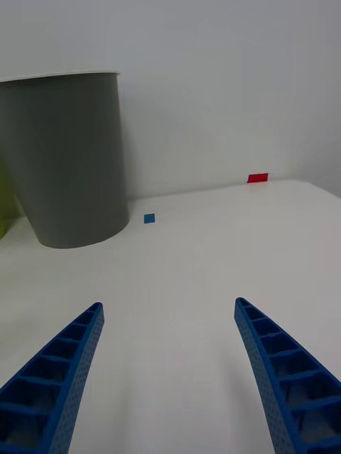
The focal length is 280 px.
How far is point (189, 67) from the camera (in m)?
0.48
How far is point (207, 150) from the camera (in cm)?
55.9
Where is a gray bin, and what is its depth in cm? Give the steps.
Location: (63, 152)
Opposite edges: (55, 76), (69, 247)
Apparent span = √((69 − 55)² + (247 − 76)²) = 172 px
Actual span ≈ 22.9 cm
Depth = focal length × actual span ÷ apparent span = 280 × 22.9 ÷ 172 = 37.3 cm
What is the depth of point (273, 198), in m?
0.52
